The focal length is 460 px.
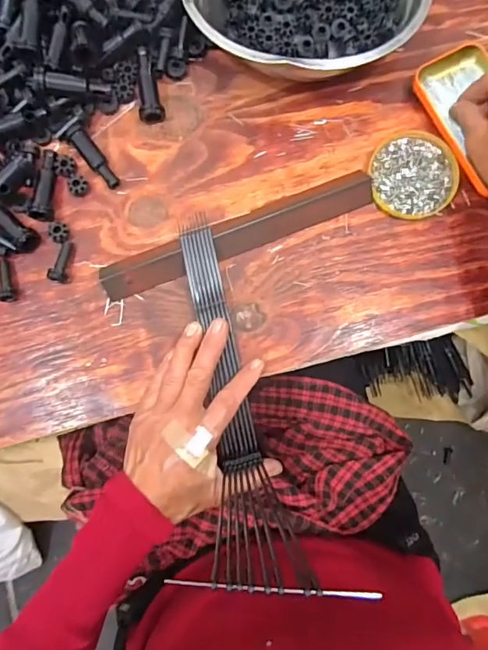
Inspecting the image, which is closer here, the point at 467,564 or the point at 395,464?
the point at 395,464

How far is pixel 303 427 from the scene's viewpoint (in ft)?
1.802

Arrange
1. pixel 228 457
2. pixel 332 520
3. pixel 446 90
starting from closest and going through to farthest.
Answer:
pixel 228 457, pixel 446 90, pixel 332 520

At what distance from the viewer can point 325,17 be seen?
45.6cm

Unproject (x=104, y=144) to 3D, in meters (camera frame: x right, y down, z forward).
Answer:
(-0.136, -0.177, 0.452)

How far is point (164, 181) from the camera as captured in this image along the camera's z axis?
448mm

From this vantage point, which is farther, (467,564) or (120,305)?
(467,564)

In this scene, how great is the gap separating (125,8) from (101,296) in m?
0.276

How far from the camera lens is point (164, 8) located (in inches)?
17.38

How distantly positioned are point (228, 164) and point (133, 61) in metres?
0.138

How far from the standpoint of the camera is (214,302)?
42.0cm

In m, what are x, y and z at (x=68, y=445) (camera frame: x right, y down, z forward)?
(-0.227, 0.155, 0.594)

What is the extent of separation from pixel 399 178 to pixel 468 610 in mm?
1204

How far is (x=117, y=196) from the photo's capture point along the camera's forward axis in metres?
0.444

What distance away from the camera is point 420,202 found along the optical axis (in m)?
0.440

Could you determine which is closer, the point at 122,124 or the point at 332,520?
the point at 122,124

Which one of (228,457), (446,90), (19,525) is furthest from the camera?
(19,525)

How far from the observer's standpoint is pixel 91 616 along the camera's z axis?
36.9 centimetres

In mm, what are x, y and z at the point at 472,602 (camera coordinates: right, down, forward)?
(579, 705, 1170)

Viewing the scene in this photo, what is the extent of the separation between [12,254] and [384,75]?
40.3cm

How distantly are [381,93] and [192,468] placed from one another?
403mm

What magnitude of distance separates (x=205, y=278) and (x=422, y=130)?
0.851 feet

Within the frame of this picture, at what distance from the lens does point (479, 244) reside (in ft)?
1.456
